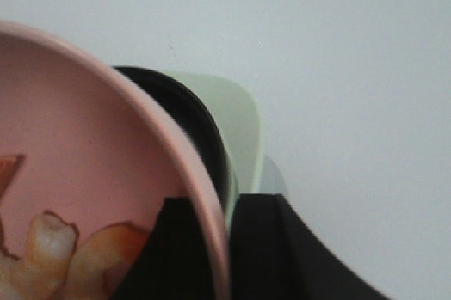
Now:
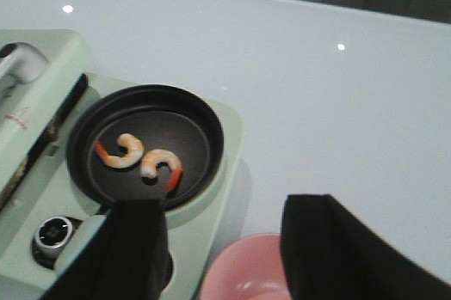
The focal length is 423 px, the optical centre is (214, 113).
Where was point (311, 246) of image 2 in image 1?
on the gripper
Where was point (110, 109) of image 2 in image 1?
hidden
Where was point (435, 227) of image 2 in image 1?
out of view
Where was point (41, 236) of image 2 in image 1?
out of view
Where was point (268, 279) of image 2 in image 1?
out of view
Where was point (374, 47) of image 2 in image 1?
out of view
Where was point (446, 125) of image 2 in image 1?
out of view
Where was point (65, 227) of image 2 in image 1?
out of view
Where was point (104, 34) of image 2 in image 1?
out of view
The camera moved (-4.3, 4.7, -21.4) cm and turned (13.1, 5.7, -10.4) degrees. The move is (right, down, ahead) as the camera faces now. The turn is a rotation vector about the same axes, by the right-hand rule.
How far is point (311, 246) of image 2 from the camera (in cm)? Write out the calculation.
In image 1: it moves with the camera, so can't triangulate
Estimated depth ≈ 8.9 cm
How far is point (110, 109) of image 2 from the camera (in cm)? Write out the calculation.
In image 1: hidden, so can't triangulate
Estimated depth ≈ 49.0 cm
